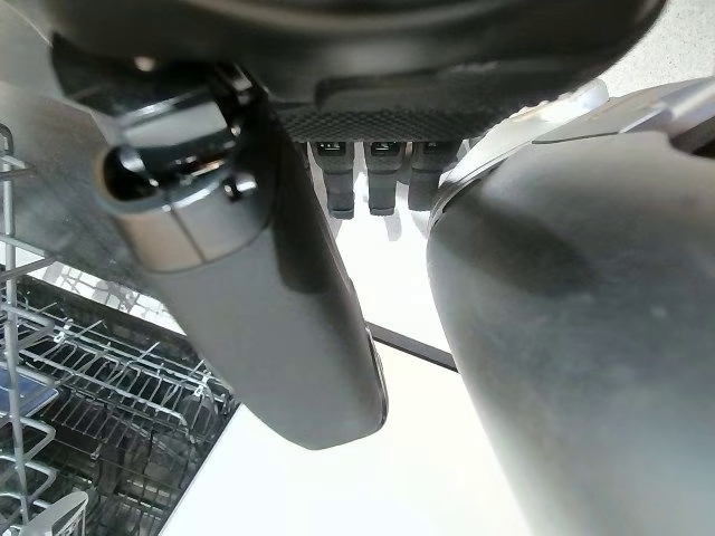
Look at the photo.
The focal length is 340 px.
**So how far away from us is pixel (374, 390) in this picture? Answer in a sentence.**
The camera is separated from pixel (374, 390) by 7.8 centimeters.

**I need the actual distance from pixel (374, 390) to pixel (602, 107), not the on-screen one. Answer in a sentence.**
Measured point to point, pixel (374, 390) and pixel (602, 107) are 11.2 centimeters apart.

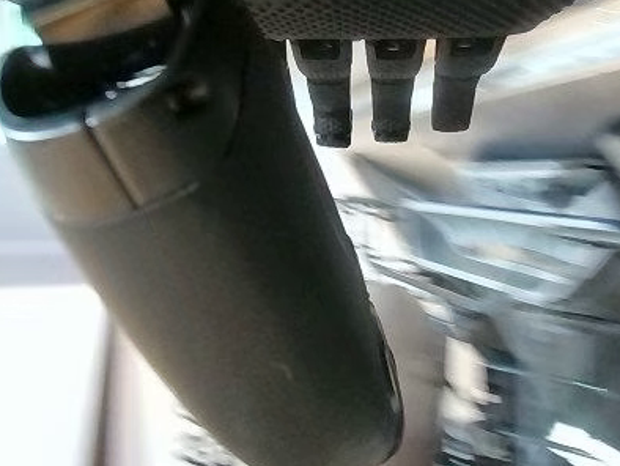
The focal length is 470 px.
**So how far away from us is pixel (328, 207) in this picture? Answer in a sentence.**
The camera is separated from pixel (328, 207) by 7.7 centimeters.

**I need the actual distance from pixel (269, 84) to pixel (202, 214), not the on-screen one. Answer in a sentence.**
Measured point to point, pixel (269, 84) and pixel (202, 214) are 1.9 centimeters apart.

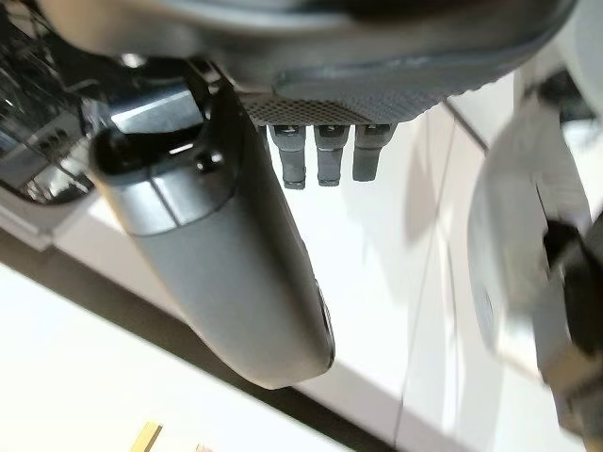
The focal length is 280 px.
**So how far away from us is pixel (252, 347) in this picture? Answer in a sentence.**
The camera is separated from pixel (252, 347) by 7.1 centimeters.

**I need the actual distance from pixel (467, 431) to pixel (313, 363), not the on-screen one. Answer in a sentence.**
Measured point to point, pixel (467, 431) and pixel (313, 363) are 46.4 centimeters apart.

